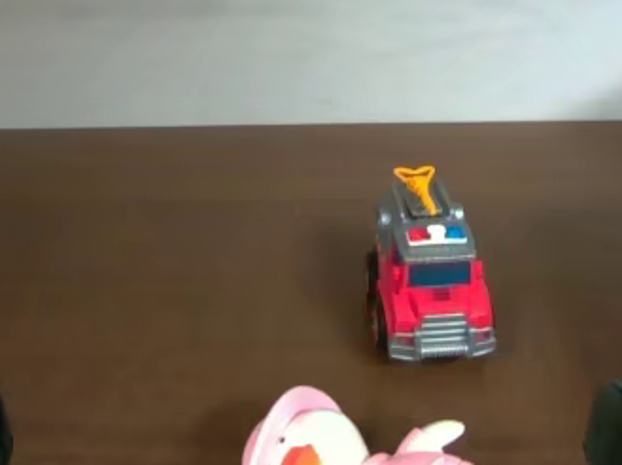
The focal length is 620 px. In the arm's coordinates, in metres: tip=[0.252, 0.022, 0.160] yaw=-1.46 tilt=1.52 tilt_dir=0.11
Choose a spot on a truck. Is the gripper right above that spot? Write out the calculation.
Truck: pixel (428, 293)
Where the gripper would land: below the image
Gap right in the image ≈ 0.061 m
Gap up in the image ≈ 0.193 m
Image right, in the arm's axes = (cos(yaw), sin(yaw)) = (cos(-1.46), sin(-1.46)) = (0.111, -0.994)
Image up, in the arm's axes = (-sin(yaw), cos(yaw)) = (0.994, 0.111)
Move = gap right × image right + gap up × image up = 0.061 × (0.111, -0.994) + 0.193 × (0.994, 0.111) = (0.199, -0.039) m
Goal = tip + move = (0.252, 0.022) + (0.199, -0.039) = (0.451, -0.017) m
Length of the move = √(0.199² + (-0.039)²) = 0.203 m
Lined up (within 0.02 m)? 0.203 ≥ 0.02, so no
